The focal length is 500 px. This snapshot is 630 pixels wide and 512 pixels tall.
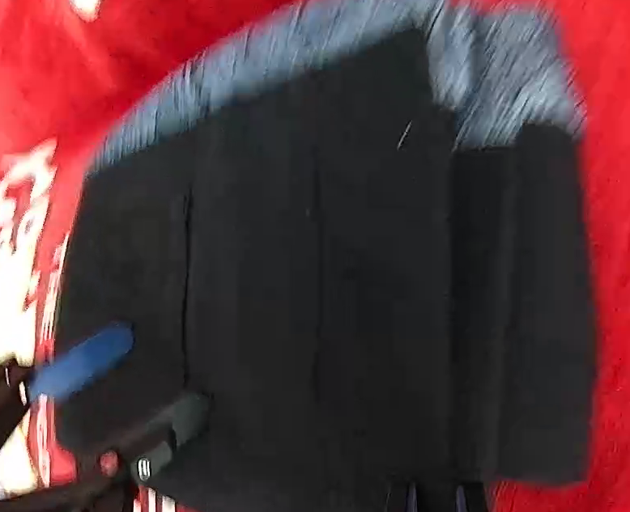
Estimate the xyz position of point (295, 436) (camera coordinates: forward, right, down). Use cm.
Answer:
(16.3, -0.8, 6.1)

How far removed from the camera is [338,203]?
0.580ft

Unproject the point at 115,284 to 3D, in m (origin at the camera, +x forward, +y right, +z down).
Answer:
(0.249, -0.106, 0.010)

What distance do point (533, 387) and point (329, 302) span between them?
73 mm

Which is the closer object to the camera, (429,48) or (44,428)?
(429,48)

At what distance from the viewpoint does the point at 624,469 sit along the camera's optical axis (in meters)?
0.12

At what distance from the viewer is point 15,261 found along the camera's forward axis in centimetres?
60.5

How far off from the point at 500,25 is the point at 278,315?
133 mm

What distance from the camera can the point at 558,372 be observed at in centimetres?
12.8

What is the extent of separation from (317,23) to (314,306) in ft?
0.41

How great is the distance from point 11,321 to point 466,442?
2.021 feet

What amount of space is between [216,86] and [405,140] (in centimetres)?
11.6

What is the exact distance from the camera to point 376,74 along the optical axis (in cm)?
18.0

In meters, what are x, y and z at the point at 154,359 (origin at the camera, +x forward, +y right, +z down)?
(0.218, -0.075, 0.043)

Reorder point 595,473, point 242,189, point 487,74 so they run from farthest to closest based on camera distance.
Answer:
point 242,189 → point 487,74 → point 595,473

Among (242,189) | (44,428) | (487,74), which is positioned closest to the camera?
(487,74)

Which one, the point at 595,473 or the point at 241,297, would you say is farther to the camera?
the point at 241,297

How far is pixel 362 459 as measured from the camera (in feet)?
0.48

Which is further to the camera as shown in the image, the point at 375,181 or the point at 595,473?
the point at 375,181

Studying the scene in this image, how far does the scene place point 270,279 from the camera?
0.614 feet

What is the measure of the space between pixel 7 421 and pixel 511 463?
0.21 m

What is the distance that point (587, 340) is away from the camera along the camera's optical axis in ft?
0.42

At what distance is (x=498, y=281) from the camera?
140 mm
